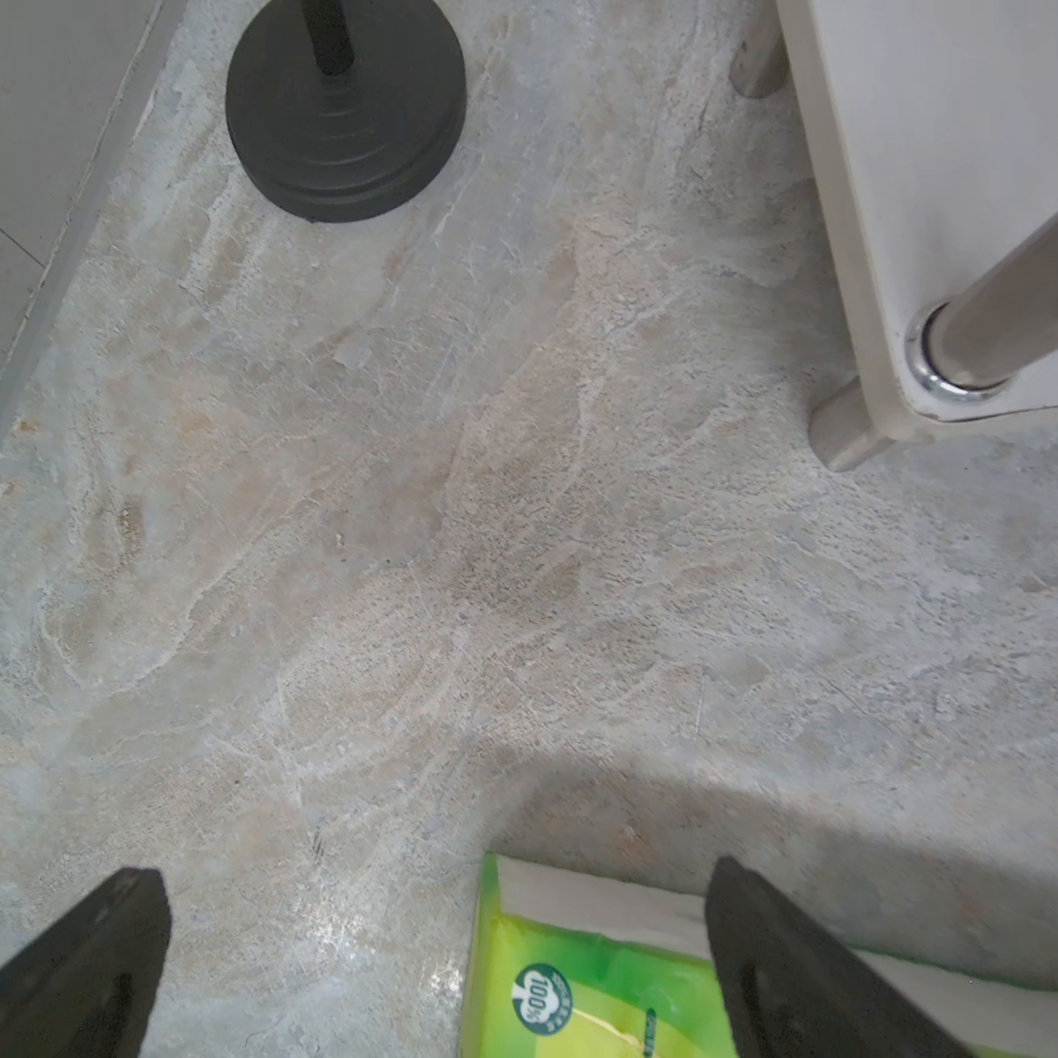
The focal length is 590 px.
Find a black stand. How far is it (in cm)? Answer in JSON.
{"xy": [348, 93], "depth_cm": 25.8}
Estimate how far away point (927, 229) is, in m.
0.178
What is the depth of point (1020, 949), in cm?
20.1
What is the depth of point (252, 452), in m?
0.257
